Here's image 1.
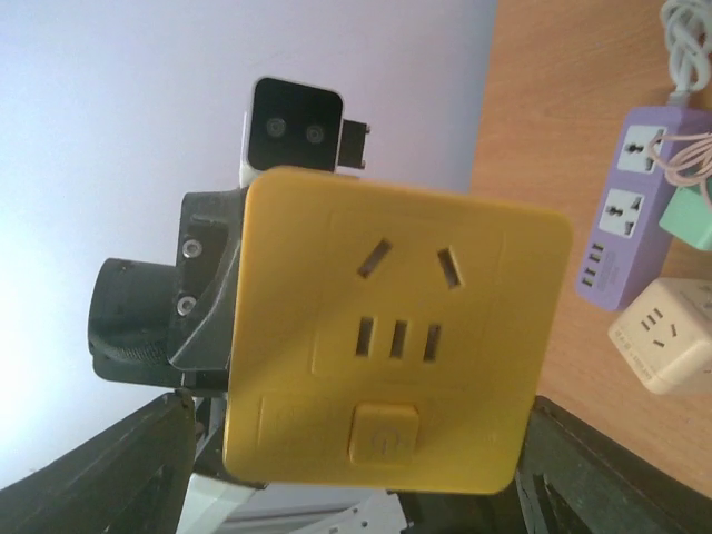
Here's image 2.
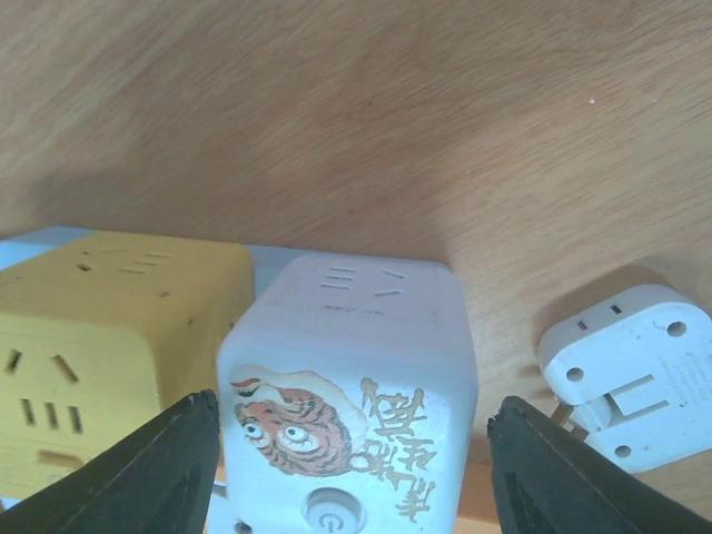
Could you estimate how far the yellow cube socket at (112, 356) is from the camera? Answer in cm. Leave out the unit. 9.5
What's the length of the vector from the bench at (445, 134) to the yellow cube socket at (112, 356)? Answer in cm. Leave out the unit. 12.0
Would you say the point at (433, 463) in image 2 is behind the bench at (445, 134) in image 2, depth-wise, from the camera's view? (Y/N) N
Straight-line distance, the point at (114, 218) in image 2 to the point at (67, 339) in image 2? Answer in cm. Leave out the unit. 9.9
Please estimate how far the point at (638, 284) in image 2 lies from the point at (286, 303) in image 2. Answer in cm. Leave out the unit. 13.1
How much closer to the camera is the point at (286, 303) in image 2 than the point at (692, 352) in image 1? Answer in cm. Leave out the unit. 14.9
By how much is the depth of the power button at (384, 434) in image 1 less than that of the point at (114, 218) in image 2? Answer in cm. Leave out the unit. 9.9
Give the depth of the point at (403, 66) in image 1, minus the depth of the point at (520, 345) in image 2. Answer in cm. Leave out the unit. 45.3
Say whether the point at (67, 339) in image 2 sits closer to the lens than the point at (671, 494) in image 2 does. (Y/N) Y
